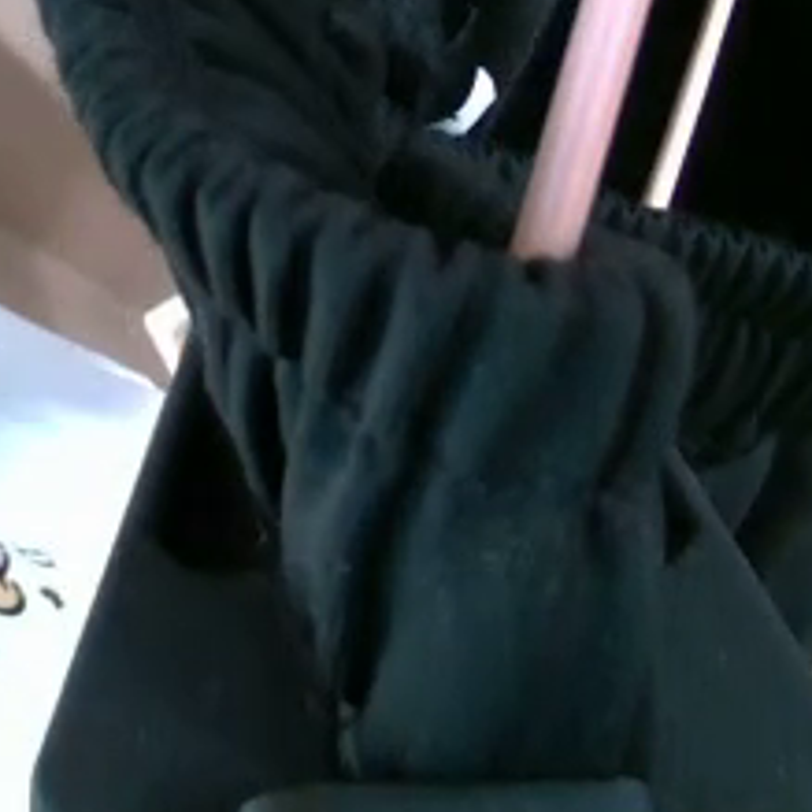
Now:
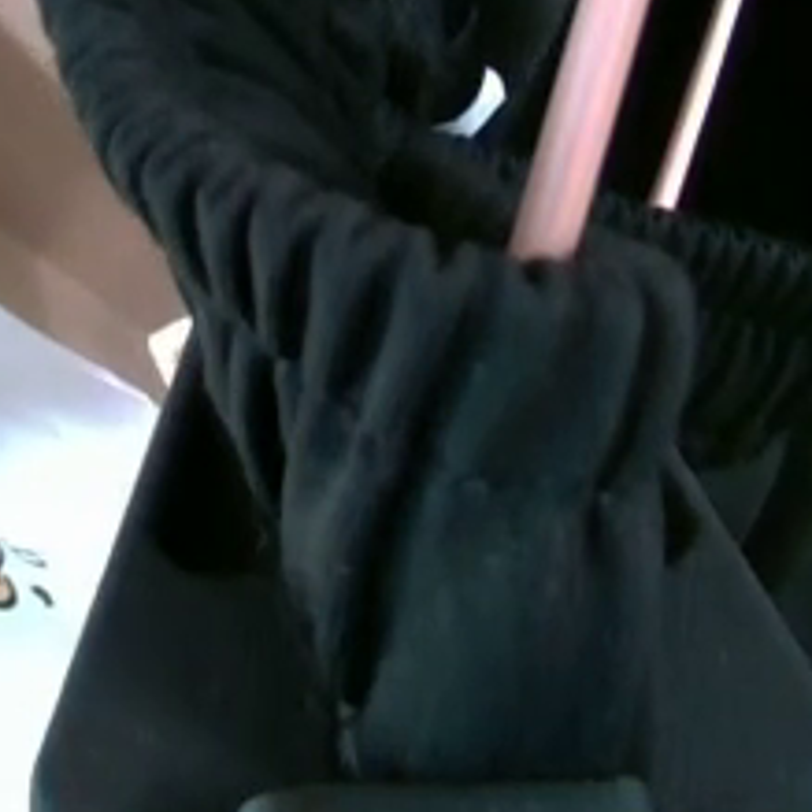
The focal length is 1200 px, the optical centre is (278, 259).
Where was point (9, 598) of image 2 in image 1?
[16, 604]
